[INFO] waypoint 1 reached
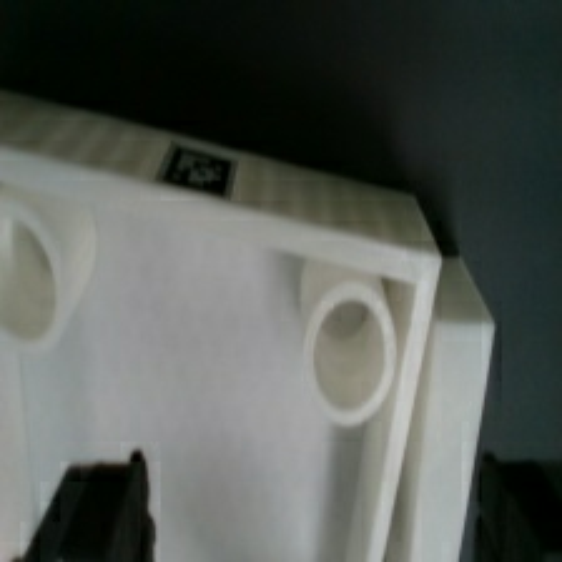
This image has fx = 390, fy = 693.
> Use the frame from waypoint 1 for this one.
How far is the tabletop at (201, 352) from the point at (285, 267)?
43 mm
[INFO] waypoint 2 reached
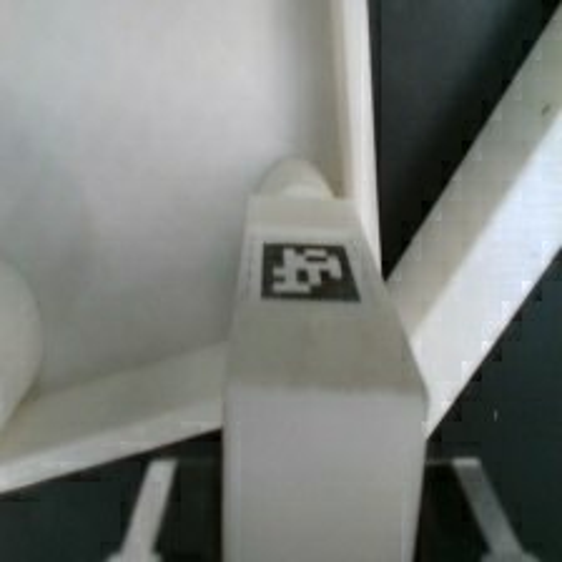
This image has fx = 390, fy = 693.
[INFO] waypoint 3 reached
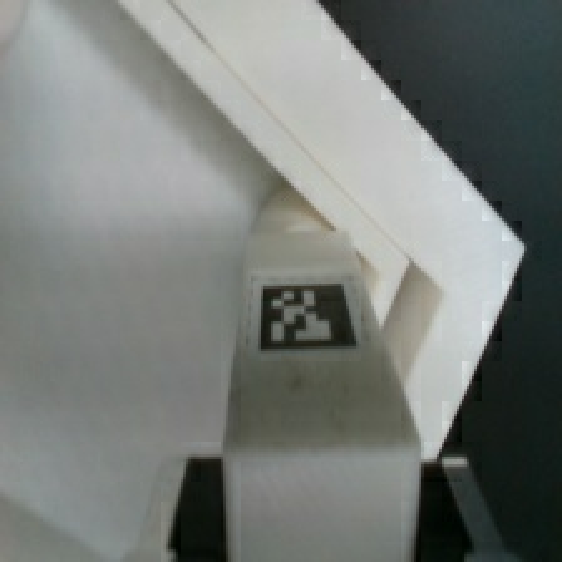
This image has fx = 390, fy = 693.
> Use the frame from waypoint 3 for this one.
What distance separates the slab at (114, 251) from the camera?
145 mm
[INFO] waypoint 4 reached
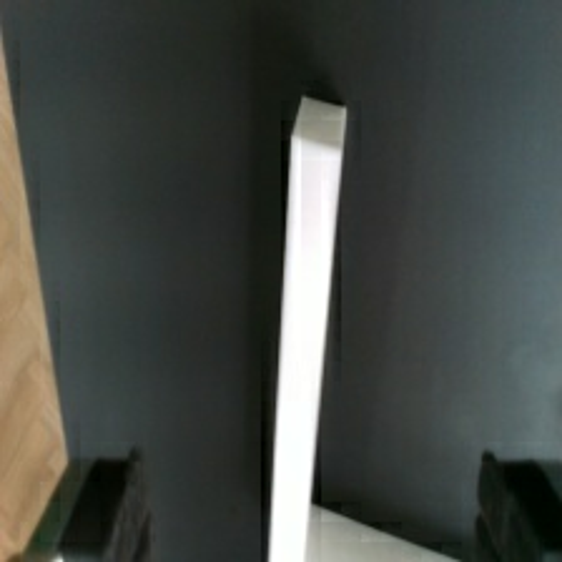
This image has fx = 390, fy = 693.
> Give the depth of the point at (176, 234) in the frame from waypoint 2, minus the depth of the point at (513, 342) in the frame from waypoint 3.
-23 mm
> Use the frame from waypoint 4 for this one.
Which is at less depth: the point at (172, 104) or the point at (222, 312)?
the point at (172, 104)
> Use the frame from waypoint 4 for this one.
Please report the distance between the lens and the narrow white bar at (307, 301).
178 mm
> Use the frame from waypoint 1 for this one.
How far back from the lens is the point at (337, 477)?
188 mm
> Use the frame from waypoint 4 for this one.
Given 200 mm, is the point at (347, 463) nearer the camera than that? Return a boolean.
false
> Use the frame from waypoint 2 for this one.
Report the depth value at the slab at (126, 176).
141 mm
